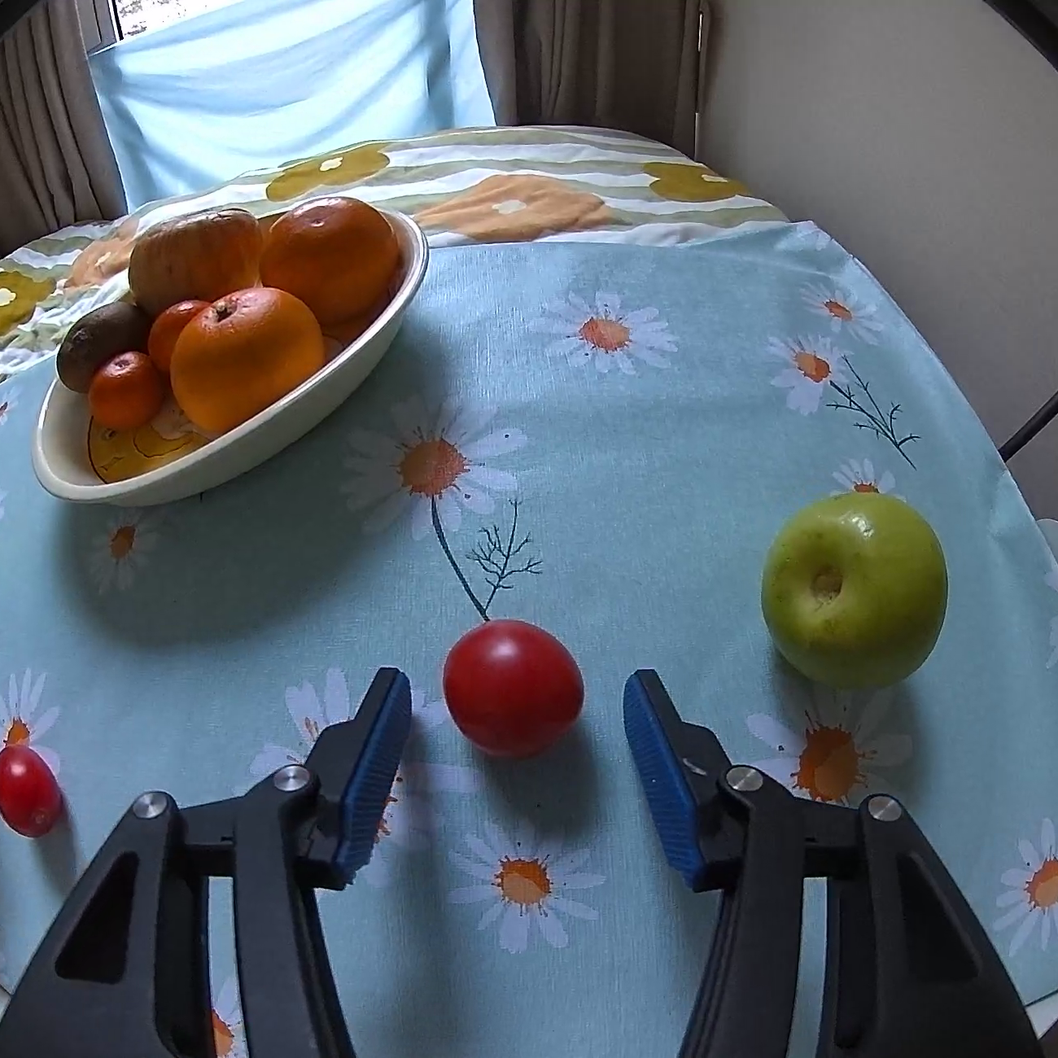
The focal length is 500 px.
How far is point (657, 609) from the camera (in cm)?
13.8
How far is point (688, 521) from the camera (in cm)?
15.2
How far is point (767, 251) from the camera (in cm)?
25.2
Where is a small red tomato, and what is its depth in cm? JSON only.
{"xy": [513, 688], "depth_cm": 10.4}
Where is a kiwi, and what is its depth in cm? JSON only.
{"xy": [115, 328], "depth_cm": 15.0}
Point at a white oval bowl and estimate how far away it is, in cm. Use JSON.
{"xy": [156, 483], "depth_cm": 12.1}
